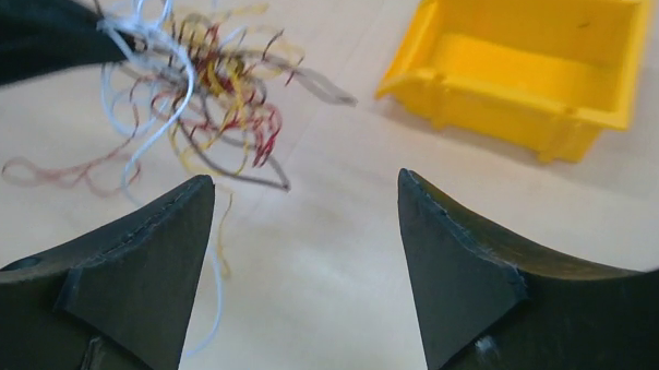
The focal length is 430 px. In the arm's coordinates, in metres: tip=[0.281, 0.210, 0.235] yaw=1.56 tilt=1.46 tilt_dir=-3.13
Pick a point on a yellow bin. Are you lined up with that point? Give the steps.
Yellow bin: pixel (522, 60)
Going straight down, the gripper lands at: (372, 304)
Error right in the picture ≈ 0.153 m
Error up in the picture ≈ 0.198 m
Picture right, in the arm's axes = (cos(yaw), sin(yaw)) = (cos(1.56), sin(1.56)) = (0.011, 1.000)
Picture up, in the arm's axes = (-sin(yaw), cos(yaw)) = (-1.000, 0.011)
Move = error right · picture right + error up · picture up = 0.153 · (0.011, 1.000) + 0.198 · (-1.000, 0.011) = (-0.196, 0.155) m
New position = tip + move = (0.281, 0.210) + (-0.196, 0.155) = (0.085, 0.365) m
Distance to move = √((-0.196)² + 0.155²) = 0.250 m
Lined up (within 0.02 m)? 0.250 ≥ 0.02, so no
